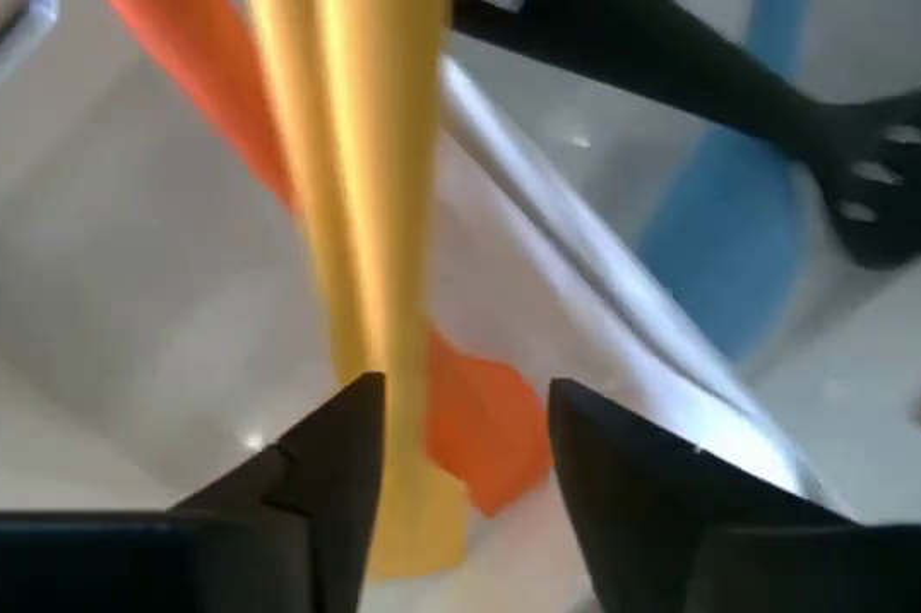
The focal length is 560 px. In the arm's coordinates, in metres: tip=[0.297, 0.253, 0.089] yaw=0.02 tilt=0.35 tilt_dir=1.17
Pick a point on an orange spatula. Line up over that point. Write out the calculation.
Orange spatula: pixel (475, 420)
Spot straight below the gripper: (422, 371)
Offset right in the picture ≈ 0.018 m
Offset up in the picture ≈ -0.016 m
Picture right, in the arm's axes = (cos(yaw), sin(yaw)) = (cos(0.02), sin(0.02)) = (1.000, 0.020)
Picture up, in the arm's axes = (-sin(yaw), cos(yaw)) = (-0.020, 1.000)
Move = offset right × picture right + offset up × picture up = 0.018 × (1.000, 0.020) + (-0.016) × (-0.020, 1.000) = (0.018, -0.016) m
Goal = tip + move = (0.297, 0.253) + (0.018, -0.016) = (0.315, 0.237) m
Distance to move = √(0.018² + (-0.016)²) = 0.024 m
Lined up before the move (within 0.02 m)? 0.024 ≥ 0.02, so no
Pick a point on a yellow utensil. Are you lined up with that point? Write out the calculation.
Yellow utensil: pixel (362, 257)
Spot straight below the gripper: (422, 371)
Offset right in the picture ≈ -0.020 m
Offset up in the picture ≈ 0.030 m
Picture right, in the arm's axes = (cos(yaw), sin(yaw)) = (cos(0.02), sin(0.02)) = (1.000, 0.020)
Picture up, in the arm's axes = (-sin(yaw), cos(yaw)) = (-0.020, 1.000)
Move = offset right × picture right + offset up × picture up = -0.020 × (1.000, 0.020) + 0.030 × (-0.020, 1.000) = (-0.021, 0.030) m
Goal = tip + move = (0.297, 0.253) + (-0.021, 0.030) = (0.276, 0.283) m
Distance to move = √((-0.021)² + 0.030²) = 0.037 m
Lined up (within 0.02 m)? 0.037 ≥ 0.02, so no
